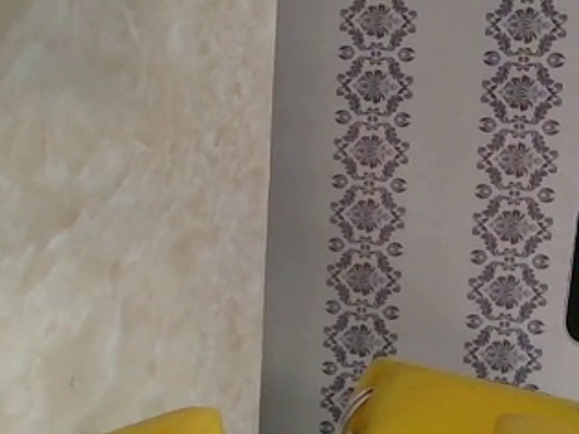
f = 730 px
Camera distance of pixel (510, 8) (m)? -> The depth is 0.616 metres.
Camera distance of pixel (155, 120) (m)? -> The depth is 0.407 metres.
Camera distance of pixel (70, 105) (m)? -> The depth is 0.329 metres.
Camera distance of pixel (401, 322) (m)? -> The depth is 0.675 metres.
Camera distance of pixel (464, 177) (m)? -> The depth is 0.644 metres.
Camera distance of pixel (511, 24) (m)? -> The depth is 0.617 metres.
